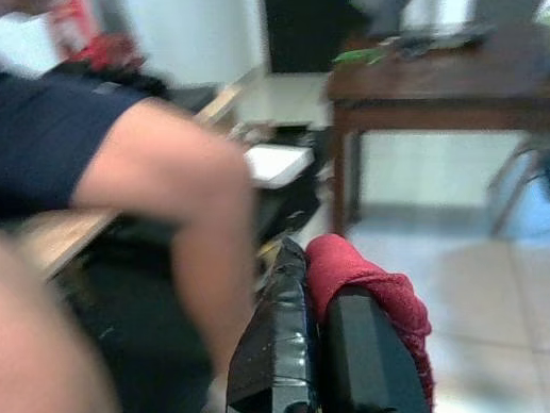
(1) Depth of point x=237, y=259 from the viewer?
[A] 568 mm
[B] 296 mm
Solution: [A] 568 mm
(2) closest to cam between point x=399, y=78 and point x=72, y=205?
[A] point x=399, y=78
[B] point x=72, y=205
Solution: [B] point x=72, y=205
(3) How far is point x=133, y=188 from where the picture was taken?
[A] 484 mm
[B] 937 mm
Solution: [A] 484 mm
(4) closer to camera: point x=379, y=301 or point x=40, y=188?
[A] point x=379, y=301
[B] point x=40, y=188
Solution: [A] point x=379, y=301
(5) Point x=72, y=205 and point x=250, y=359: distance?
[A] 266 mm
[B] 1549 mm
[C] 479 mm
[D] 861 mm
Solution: [C] 479 mm
